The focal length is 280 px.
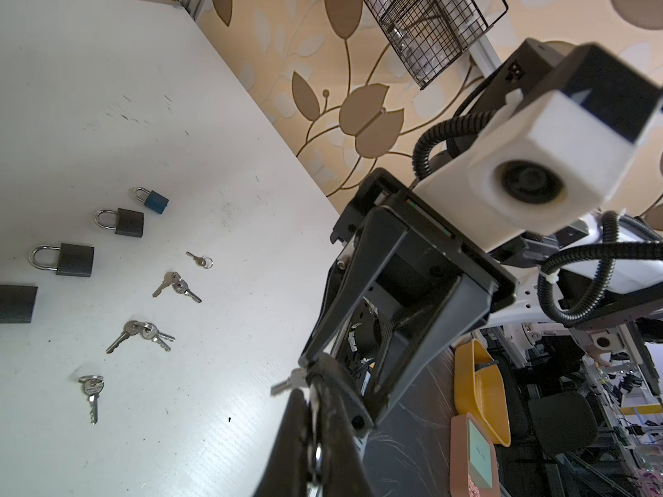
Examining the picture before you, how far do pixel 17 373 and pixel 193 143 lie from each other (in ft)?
1.207

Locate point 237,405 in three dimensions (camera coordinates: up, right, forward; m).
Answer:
(-0.190, -0.122, 0.351)

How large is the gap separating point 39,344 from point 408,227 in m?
0.343

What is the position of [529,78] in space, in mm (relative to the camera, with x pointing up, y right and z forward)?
(86, 106, 155)

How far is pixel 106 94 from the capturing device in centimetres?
39.3

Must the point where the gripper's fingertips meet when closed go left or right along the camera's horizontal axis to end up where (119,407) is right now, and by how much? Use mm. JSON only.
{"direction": "left", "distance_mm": 209}

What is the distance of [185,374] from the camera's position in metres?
0.323

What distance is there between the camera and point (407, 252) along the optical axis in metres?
0.154

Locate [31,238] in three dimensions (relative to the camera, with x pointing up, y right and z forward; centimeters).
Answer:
(1.0, -31.2, 27.0)

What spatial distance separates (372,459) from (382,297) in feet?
1.369

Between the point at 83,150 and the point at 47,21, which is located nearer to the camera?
the point at 83,150

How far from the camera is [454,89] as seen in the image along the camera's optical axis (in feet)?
1.890

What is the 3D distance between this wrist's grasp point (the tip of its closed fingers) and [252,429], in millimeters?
323

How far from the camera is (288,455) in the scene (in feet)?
0.213

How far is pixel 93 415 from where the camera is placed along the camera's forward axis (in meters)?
0.252

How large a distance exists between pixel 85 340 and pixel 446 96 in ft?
2.287

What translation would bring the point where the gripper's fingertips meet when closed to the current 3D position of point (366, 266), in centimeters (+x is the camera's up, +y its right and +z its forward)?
(4.2, 2.2, 4.2)

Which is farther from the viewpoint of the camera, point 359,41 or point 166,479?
point 359,41

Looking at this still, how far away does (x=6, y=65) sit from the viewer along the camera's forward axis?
1.031 feet

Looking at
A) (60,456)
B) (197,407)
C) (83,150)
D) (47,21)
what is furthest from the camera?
(47,21)

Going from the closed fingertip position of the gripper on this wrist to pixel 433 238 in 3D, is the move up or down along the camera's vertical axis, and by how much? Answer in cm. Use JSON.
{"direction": "up", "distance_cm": 5.6}

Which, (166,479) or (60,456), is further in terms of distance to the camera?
(166,479)

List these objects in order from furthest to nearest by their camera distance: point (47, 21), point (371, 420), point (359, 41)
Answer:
point (359, 41), point (47, 21), point (371, 420)

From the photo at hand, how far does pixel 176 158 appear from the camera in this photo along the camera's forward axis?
1.425 ft

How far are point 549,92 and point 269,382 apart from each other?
413 millimetres

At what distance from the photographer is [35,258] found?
10.48 inches

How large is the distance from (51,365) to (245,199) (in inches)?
13.27
